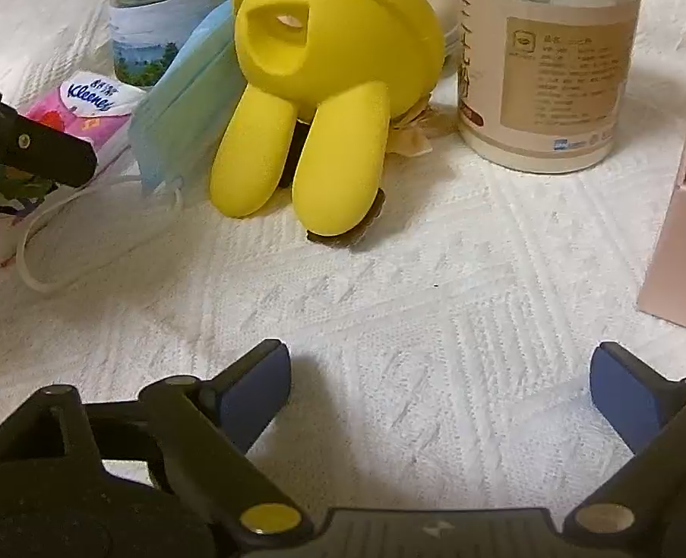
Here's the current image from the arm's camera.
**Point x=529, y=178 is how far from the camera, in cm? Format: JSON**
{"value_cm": 22.1}

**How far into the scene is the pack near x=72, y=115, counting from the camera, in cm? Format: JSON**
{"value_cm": 24.3}

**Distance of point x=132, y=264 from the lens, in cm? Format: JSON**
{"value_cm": 20.9}

